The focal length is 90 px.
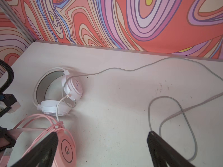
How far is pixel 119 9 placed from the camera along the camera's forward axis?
39.3cm

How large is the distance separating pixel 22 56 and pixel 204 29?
92.1 cm

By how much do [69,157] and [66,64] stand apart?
1.304ft

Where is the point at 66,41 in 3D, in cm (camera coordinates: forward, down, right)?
(59.0, -25.8, -29.8)

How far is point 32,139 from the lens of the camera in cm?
31.1

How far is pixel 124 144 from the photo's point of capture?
0.297 meters

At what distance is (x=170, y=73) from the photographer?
1.362 feet

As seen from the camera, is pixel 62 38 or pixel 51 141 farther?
pixel 62 38

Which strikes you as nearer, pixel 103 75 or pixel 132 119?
pixel 132 119

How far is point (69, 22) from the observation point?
1.591ft

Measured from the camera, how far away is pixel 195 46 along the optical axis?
0.443 metres

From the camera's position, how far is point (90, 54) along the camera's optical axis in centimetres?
50.6

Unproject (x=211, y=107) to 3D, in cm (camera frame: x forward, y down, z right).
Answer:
(34.3, 7.3, 32.5)

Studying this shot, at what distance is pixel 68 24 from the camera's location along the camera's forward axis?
49.7 centimetres

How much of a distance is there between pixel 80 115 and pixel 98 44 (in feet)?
1.287

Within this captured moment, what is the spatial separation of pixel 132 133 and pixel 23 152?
1.234 ft

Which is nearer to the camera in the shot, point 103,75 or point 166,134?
point 166,134

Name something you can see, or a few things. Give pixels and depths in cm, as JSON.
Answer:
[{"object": "white headphones", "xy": [60, 107], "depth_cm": 29.9}, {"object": "earcups", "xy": [66, 150], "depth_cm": 21.6}]
